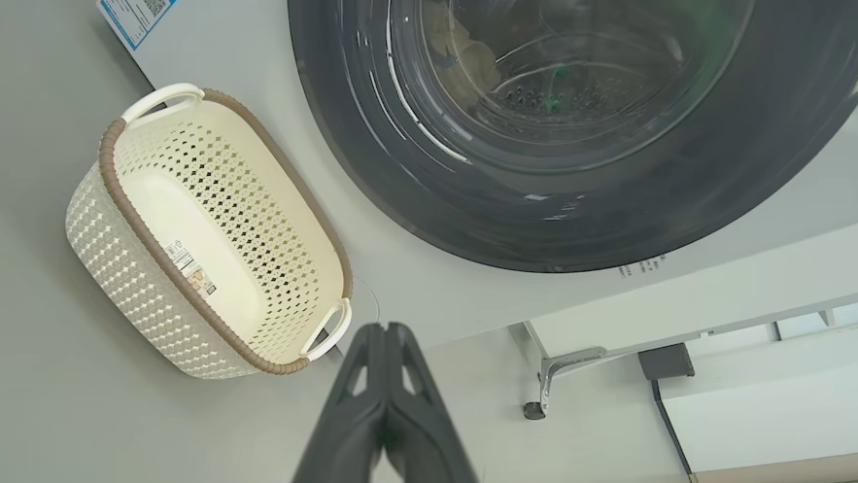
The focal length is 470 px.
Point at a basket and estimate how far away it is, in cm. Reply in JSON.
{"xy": [203, 241], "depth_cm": 61.1}
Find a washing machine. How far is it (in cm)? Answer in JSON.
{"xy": [579, 110], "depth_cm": 45.7}
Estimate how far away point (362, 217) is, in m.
0.586
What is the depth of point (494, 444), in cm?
109.7
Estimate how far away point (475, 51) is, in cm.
47.6
